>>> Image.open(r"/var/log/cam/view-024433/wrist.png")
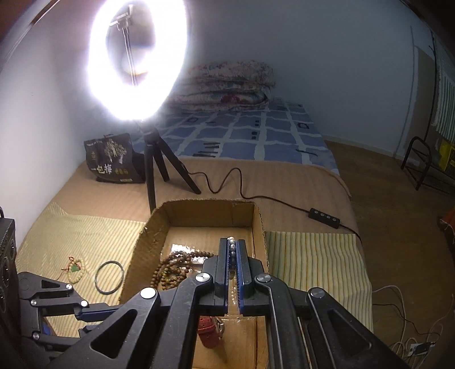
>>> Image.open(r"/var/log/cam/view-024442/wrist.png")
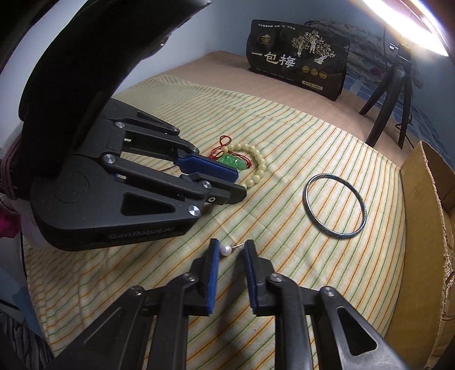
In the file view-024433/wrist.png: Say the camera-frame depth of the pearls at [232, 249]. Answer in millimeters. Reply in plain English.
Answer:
The estimated depth of the pearls at [232, 249] from the camera is 114 millimetres.
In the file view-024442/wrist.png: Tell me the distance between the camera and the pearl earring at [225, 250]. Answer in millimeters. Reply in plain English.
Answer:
The pearl earring at [225, 250] has a depth from the camera of 121 millimetres.
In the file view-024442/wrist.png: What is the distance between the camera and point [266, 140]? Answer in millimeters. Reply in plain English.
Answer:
The z-distance from the camera to point [266, 140] is 190 millimetres.
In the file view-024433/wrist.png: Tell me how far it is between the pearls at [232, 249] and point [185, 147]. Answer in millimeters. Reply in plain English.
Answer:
The pearls at [232, 249] and point [185, 147] are 578 millimetres apart.
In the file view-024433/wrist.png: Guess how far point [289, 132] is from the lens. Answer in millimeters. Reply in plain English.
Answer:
As far as I can tell, point [289, 132] is 704 millimetres from the camera.
